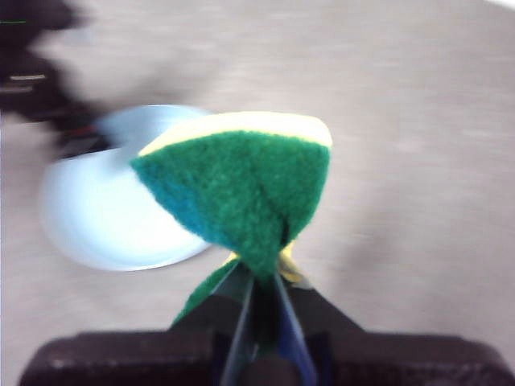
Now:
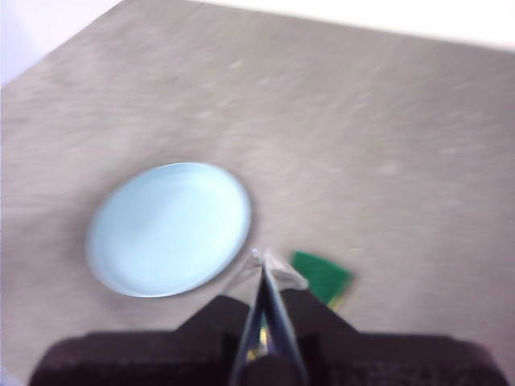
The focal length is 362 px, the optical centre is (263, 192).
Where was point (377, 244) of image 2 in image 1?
[386, 231]
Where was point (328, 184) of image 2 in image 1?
[339, 154]
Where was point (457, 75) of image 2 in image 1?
[497, 45]
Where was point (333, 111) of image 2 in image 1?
[354, 66]
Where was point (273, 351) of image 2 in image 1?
on the gripper
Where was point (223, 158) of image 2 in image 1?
[220, 104]
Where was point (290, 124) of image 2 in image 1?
[302, 74]
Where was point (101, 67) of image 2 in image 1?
out of view
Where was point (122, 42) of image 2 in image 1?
out of view
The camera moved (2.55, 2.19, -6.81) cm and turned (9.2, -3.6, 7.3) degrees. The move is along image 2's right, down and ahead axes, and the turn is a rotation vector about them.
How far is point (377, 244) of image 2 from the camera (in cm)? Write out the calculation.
Same point in image 1: (386, 231)
Lens distortion: small
Without the rotation = (386, 231) rotated by (-9.2, 3.6, -7.3) degrees = (424, 274)
Shift in x = 424 - 377 = 47 px
Pixels from centre = 424 - 263 = 161 px
Depth = (focal length * move right - pixels from centre * move ahead) / shift = (362 * 2.55 - 161 * (-6.81)) / 47 = (923.1 - (-1096.41)) / 47 = 2019.51 / 47 = 43.0 cm
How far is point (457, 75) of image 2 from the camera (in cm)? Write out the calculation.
Same point in image 1: (497, 45)
Lens distortion: small
Without the rotation = (497, 45) rotated by (-9.2, 3.6, -7.3) degrees = (499, 76)
Shift in x = 499 - 457 = 42 px
Pixels from centre = 499 - 263 = 236 px
Depth = (focal length * move right - pixels from centre * move ahead) / shift = (362 * 2.55 - 236 * (-6.81)) / 42 = (923.1 - (-1607.16)) / 42 = 2530.26 / 42 = 60.2 cm
